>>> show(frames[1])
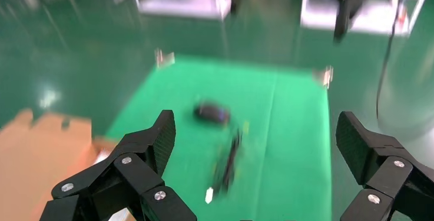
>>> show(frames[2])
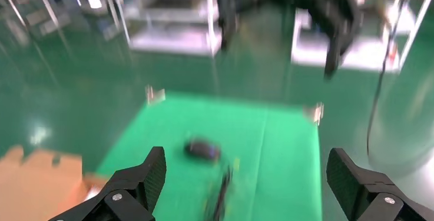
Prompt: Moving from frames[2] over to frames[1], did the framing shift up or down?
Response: Down.

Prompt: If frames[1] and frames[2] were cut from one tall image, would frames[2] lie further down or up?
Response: Up.

